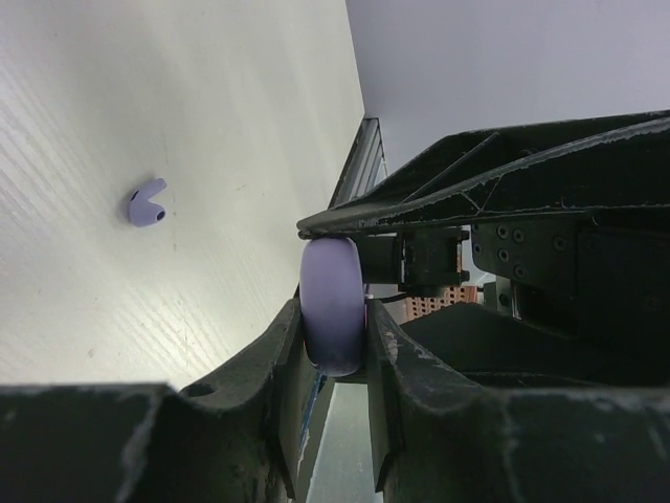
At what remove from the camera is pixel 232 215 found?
0.288 m

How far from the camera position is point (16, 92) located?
0.148 m

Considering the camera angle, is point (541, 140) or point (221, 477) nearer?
point (221, 477)

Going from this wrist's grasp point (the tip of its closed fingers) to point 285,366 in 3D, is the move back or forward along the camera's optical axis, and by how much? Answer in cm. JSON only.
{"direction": "back", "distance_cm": 6.4}

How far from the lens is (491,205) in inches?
4.63

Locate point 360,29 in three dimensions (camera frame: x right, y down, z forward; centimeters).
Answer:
(2.9, -34.0, 62.6)

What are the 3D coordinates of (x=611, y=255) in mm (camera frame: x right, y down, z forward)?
(85, 1, 127)

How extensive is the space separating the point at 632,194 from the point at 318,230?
87mm

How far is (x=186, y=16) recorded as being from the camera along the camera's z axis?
23.9 cm

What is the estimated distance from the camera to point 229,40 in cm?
28.3

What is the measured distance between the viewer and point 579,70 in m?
0.603

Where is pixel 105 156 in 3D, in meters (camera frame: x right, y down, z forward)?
(-0.108, -0.043, 0.185)

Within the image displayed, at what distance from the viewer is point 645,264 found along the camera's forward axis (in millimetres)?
119

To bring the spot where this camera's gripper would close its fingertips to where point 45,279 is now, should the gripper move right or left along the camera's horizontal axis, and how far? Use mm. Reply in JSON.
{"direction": "left", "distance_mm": 114}

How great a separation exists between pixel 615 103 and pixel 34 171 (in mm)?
742

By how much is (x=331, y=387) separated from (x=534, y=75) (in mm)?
547

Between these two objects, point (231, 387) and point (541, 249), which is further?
point (541, 249)

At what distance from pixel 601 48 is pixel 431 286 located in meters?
0.437

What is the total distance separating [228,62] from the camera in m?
0.281

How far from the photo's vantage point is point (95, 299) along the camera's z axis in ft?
0.591

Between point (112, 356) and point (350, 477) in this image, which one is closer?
point (112, 356)

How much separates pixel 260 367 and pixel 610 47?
2.309 ft

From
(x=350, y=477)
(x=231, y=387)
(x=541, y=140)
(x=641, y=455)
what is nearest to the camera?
(x=641, y=455)

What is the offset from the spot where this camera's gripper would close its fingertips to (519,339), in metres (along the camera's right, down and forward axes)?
(0.068, 0.013, 0.001)

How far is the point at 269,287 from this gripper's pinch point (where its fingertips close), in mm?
201

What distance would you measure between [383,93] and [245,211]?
0.476 metres

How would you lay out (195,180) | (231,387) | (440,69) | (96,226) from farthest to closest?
(440,69) > (195,180) > (96,226) > (231,387)
